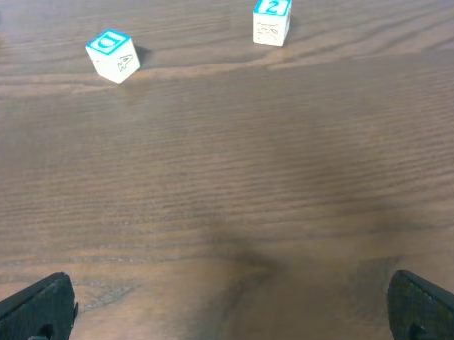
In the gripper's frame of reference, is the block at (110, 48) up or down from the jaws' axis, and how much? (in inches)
The up/down offset of the block at (110, 48) from the tool axis, in the end effector's frame, is 2.3in up.
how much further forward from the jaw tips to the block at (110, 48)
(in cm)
Moving straight along its axis, the tool tip reaches the level of the block at (110, 48) after 22.3cm.
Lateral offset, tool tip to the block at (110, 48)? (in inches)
I need to move sideways to line up with the block at (110, 48), and the move is 3.9in to the left.
